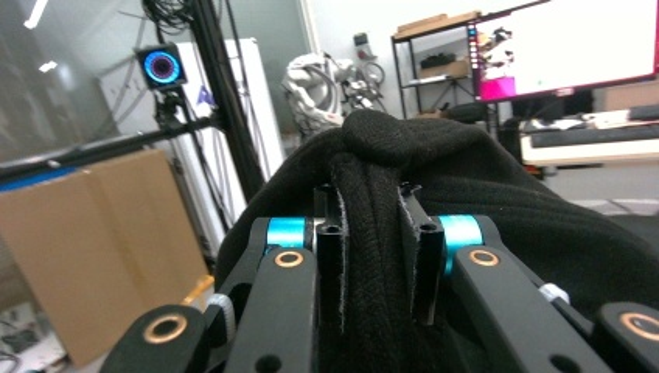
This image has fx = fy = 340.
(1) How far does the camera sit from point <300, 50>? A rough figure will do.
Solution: Close to 3.4 meters.
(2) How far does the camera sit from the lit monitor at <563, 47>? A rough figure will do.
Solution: Close to 1.3 meters.
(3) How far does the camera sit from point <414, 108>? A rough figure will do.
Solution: Close to 3.4 meters.
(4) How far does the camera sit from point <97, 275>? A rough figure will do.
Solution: Close to 1.7 meters.
